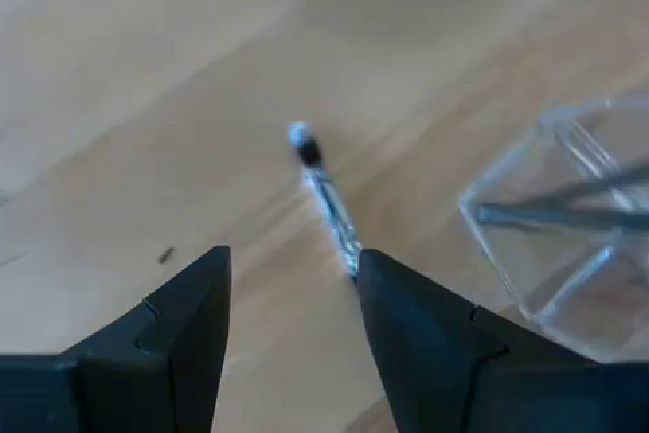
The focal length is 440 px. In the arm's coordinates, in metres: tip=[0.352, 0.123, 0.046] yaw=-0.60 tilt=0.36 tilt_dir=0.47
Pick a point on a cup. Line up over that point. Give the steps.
Cup: at (599, 225)
Spot straight below the gripper: (277, 251)
Gap right in the picture: about 0.120 m
Gap up in the picture: about 0.006 m
Picture right, in the arm's axes = (cos(yaw), sin(yaw)) = (cos(-0.60), sin(-0.60)) = (0.825, -0.565)
Picture up, in the arm's axes = (-sin(yaw), cos(yaw)) = (0.565, 0.825)
Move = gap right * picture right + gap up * picture up = 0.120 * (0.825, -0.565) + 0.006 * (0.565, 0.825) = (0.102, -0.063) m
Target = tip + move = (0.352, 0.123) + (0.102, -0.063) = (0.454, 0.060) m
Length of the move = sqrt(0.102^2 + (-0.063)^2) = 0.120 m
Lined up before moving (within 0.02 m)? 0.120 >= 0.02, so no
